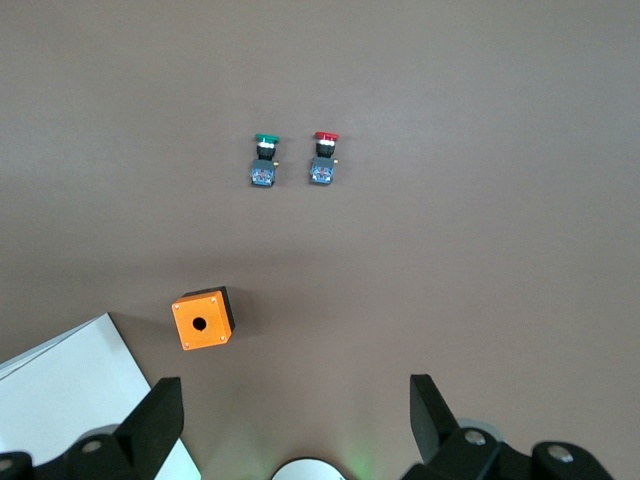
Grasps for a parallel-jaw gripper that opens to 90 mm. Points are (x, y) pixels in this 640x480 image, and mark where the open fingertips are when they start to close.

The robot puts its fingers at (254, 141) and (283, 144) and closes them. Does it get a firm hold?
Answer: Yes

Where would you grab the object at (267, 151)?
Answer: [[250, 157], [284, 164]]

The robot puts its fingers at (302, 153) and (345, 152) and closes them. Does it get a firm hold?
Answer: Yes

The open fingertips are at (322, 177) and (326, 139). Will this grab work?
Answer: No

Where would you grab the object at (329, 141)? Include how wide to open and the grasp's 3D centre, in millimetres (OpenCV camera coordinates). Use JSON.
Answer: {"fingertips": [[307, 156], [340, 160]], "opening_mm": 53, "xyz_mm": [2, -133, 617]}

